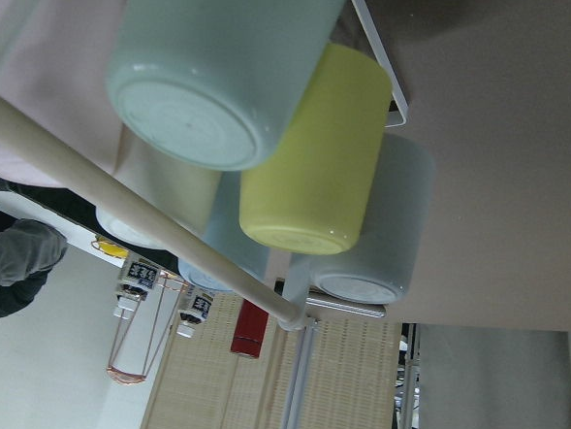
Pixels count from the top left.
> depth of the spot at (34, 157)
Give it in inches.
~6.1 in.
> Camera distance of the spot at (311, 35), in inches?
~5.8 in.
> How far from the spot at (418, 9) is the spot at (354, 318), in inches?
~29.6 in.
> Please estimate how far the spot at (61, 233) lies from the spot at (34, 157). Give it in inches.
~46.7 in.
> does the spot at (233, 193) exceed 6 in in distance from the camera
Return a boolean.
True
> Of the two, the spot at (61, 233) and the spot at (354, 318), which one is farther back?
The spot at (61, 233).
